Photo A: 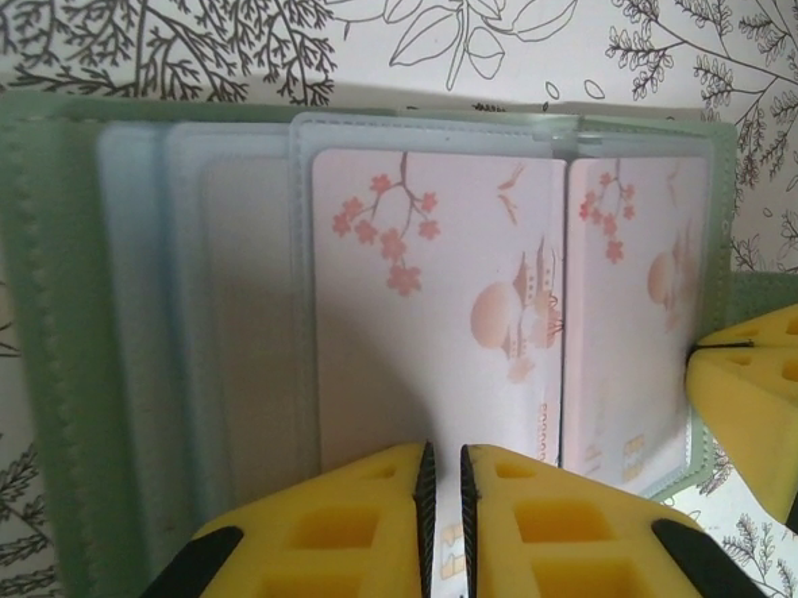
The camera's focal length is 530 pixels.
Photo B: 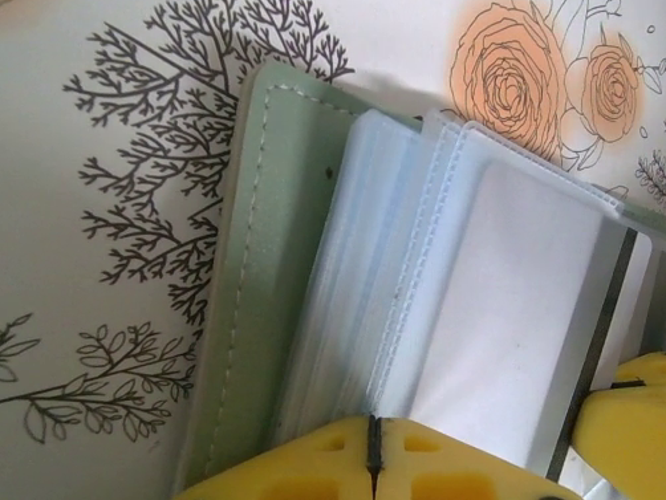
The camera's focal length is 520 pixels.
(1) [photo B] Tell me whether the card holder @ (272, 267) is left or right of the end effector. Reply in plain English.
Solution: Confirmed: left.
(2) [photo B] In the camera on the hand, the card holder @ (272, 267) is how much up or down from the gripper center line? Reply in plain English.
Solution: Around 3.3 centimeters up, I think.
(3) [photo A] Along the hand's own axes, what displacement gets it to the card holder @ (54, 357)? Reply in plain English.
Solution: Move 5.5 centimeters left, 3.0 centimeters up and 0.9 centimeters back.
